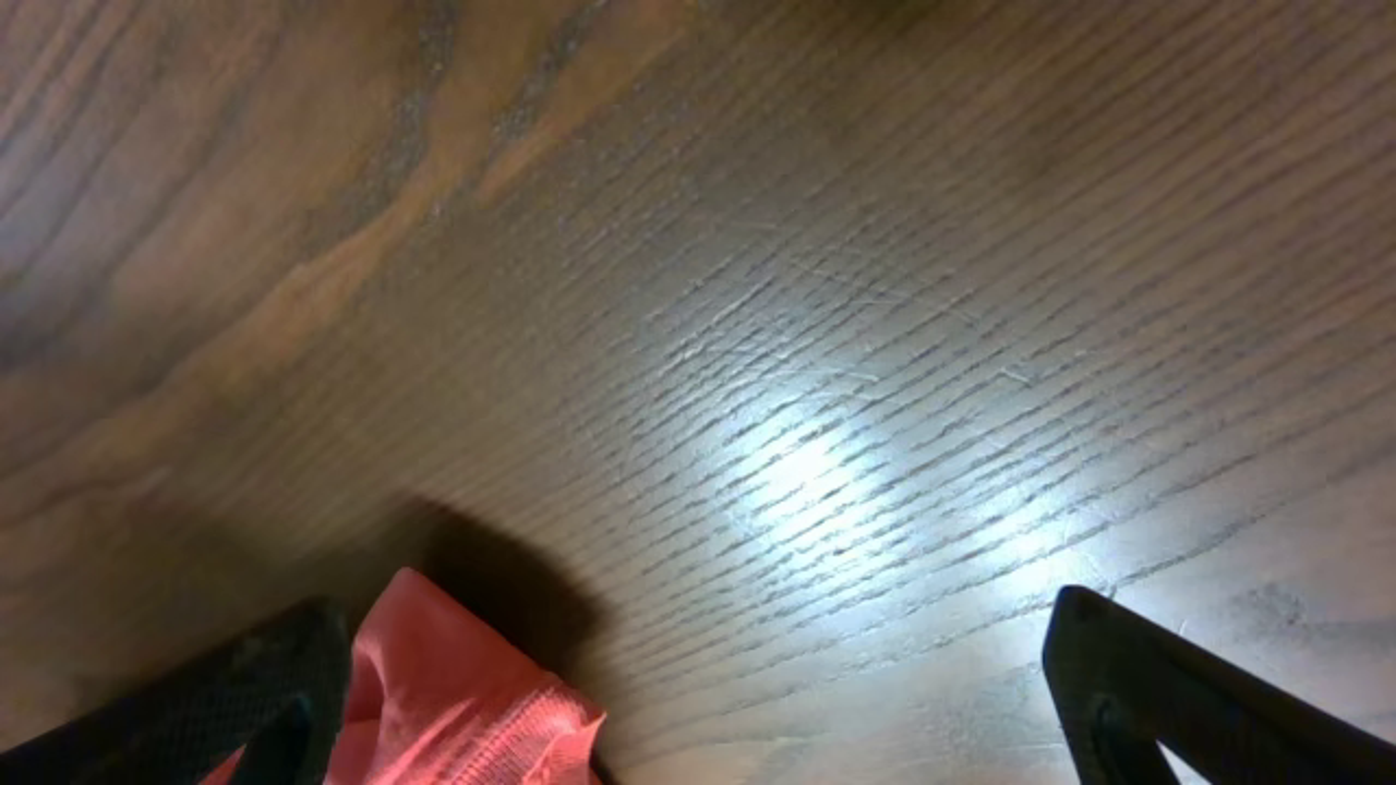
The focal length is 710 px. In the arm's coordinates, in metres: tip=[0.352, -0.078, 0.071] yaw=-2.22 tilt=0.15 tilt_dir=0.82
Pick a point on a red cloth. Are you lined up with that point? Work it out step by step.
Red cloth: at (463, 718)
Going straight down, the gripper lands at: (746, 399)
Offset right in the picture ≈ -0.067 m
Offset up in the picture ≈ -0.080 m
Picture right, in the arm's axes = (cos(yaw), sin(yaw)) = (cos(-2.22), sin(-2.22)) = (-0.605, -0.797)
Picture up, in the arm's axes = (-sin(yaw), cos(yaw)) = (0.797, -0.605)
Move = offset right × picture right + offset up × picture up = -0.067 × (-0.605, -0.797) + (-0.080) × (0.797, -0.605) = (-0.023, 0.102) m
New position = tip + move = (0.352, -0.078) + (-0.023, 0.102) = (0.329, 0.024) m
Distance to move = √((-0.023)² + 0.102²) = 0.105 m
Lined up (within 0.02 m)? 0.105 ≥ 0.02, so no
